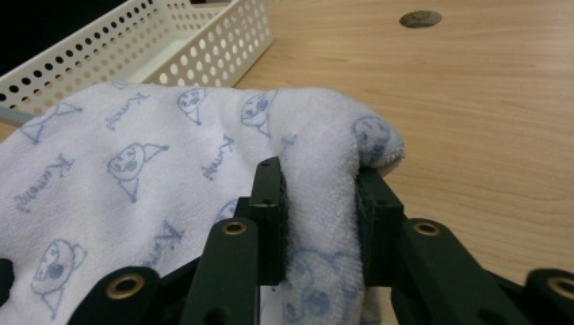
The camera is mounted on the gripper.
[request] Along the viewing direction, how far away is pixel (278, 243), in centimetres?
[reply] It's 7.5 cm away.
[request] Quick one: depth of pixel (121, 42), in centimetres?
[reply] Approximately 41.5 cm.
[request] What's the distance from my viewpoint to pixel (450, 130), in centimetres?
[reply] Depth: 23.9 cm.
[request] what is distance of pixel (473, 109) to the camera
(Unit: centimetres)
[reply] 24.9 cm.
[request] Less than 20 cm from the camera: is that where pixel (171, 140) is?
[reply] Yes
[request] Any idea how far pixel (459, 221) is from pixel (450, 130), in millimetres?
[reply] My estimate is 85 mm.
